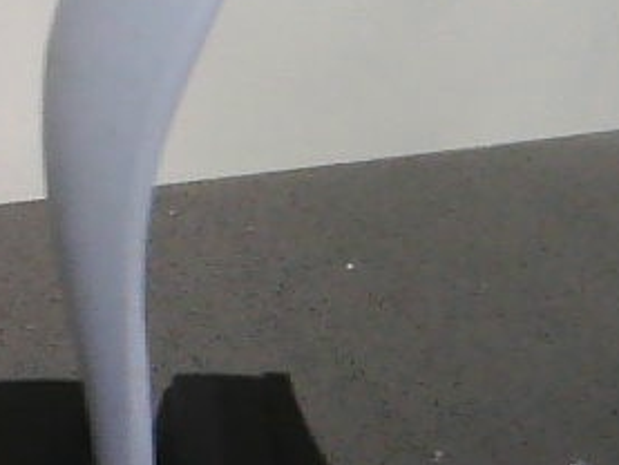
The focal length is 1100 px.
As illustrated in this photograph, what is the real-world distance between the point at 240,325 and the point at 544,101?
1.008 feet

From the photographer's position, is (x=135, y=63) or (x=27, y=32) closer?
(x=135, y=63)

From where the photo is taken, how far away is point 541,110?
79.7 cm

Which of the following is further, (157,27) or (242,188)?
(242,188)

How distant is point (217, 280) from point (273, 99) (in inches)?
5.73

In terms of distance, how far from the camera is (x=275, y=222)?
0.69m

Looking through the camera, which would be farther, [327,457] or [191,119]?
[191,119]

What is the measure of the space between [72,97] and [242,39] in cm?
60.2

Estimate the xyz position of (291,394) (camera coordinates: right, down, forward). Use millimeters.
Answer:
(-2, 16, 111)

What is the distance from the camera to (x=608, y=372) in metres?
0.59

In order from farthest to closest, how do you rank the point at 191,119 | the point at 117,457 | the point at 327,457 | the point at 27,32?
the point at 191,119 → the point at 27,32 → the point at 327,457 → the point at 117,457

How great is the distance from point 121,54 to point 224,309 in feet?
1.69

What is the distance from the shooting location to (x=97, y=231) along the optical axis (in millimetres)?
94

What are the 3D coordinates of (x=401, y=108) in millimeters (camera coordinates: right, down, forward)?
(61, -83, 758)

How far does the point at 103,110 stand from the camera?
9.9 centimetres

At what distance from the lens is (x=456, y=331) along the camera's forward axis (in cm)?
61.0

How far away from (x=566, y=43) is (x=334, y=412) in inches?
13.75

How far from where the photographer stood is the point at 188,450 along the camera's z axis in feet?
0.33

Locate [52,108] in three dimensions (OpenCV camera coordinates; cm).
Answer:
(-2.4, -1.2, 10.1)

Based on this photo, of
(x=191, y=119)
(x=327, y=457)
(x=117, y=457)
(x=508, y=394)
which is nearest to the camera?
(x=117, y=457)

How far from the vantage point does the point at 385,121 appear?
759 millimetres

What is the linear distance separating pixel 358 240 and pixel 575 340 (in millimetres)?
137

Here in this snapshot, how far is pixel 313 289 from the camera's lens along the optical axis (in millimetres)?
634
